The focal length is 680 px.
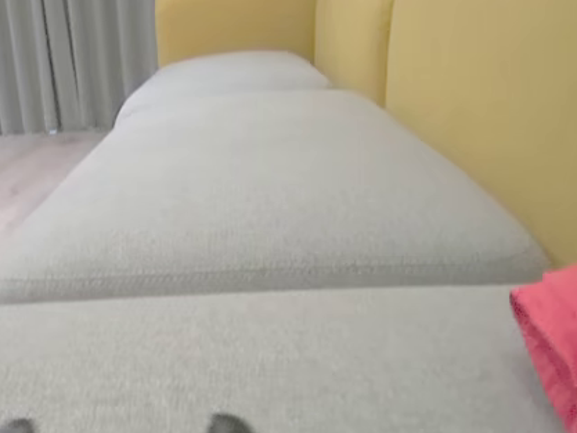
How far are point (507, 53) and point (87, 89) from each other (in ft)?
9.885

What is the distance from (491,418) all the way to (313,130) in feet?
2.681

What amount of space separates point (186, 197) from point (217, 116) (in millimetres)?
519

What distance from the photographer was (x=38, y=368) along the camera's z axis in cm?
34.5

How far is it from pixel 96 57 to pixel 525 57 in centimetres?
303.8

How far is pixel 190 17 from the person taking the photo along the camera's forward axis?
2.806 metres

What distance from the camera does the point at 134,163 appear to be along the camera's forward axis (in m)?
0.949

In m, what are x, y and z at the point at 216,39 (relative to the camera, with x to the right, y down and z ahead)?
(-0.285, -0.656, 2.809)

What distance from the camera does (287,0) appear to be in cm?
275.9

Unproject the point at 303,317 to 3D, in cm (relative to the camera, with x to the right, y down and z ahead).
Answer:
(1.0, 6.0, 42.7)

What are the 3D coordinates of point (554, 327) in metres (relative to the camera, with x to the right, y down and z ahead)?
(0.107, 0.047, 0.312)

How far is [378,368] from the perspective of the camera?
1.160 ft

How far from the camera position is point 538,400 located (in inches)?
12.93

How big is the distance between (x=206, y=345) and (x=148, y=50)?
3404 millimetres

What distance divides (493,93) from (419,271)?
0.381 m

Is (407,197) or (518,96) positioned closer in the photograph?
(407,197)

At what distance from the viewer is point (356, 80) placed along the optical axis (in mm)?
1821

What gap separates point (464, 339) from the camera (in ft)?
1.289

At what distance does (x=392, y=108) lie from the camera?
154.2 cm
